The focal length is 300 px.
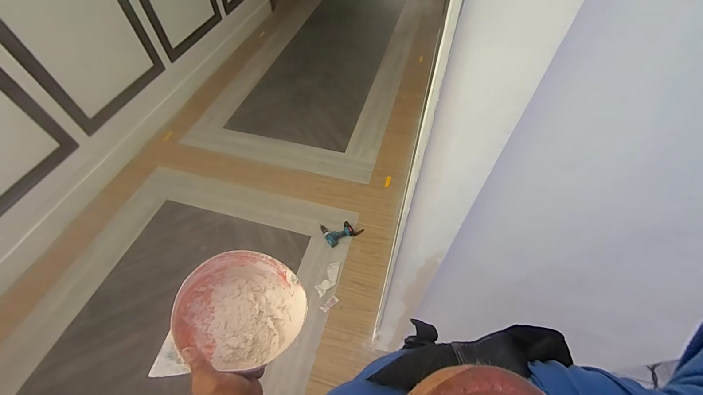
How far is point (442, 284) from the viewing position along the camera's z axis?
1011mm

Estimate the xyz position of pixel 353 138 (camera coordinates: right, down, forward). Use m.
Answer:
(0.023, -0.552, 2.821)

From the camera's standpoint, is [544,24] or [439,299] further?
[439,299]

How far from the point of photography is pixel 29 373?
69.08 inches

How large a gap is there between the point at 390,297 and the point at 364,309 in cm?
101.7

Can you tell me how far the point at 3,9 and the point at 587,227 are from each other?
9.147 ft

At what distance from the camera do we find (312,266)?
2.125m

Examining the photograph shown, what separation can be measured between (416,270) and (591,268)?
399mm

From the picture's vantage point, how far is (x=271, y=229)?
2.257 metres

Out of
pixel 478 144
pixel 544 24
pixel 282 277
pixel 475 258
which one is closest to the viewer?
pixel 544 24

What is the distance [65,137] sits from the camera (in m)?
2.124

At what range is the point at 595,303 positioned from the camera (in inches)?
26.88

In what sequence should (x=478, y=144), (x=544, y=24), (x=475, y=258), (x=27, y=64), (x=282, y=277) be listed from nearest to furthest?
(x=544, y=24) < (x=478, y=144) < (x=282, y=277) < (x=475, y=258) < (x=27, y=64)

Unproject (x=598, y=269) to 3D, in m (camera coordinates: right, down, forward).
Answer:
(0.549, 0.160, 0.673)

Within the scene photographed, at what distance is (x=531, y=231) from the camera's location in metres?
0.801

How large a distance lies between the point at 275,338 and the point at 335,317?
58.06 inches

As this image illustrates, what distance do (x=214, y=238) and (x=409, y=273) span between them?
6.282 ft

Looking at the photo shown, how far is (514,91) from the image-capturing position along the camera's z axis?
37.9 cm

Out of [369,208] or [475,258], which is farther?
[369,208]

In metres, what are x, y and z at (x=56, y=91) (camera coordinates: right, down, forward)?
(-1.969, -0.705, 2.019)

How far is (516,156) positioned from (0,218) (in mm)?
2898

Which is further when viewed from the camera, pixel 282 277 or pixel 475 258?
pixel 475 258

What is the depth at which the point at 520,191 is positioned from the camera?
0.799 metres
